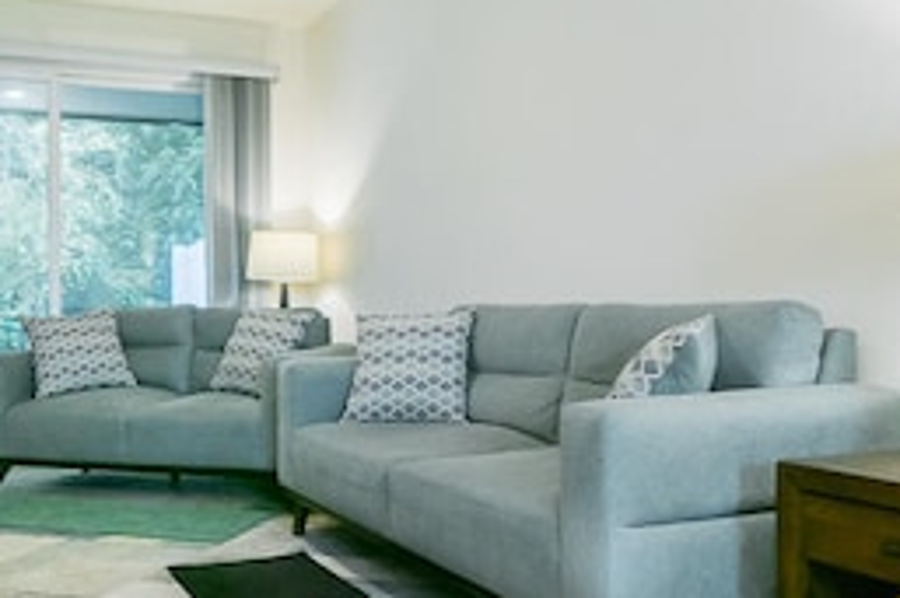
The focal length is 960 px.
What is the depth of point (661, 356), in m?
2.275
